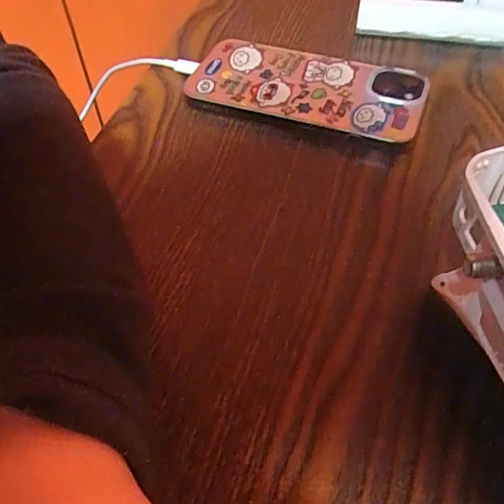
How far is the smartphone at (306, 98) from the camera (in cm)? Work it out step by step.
Edges: (199, 64), (422, 113)
True size across the line of sight ≈ 13.6 cm
Apparent size = √((422 − 199)² + (113 − 64)²) = 228 px
Focal length ≈ 480 px
Distance = focal length × true size / apparent size = 480 × 13.6 / 228 = 28.6 cm
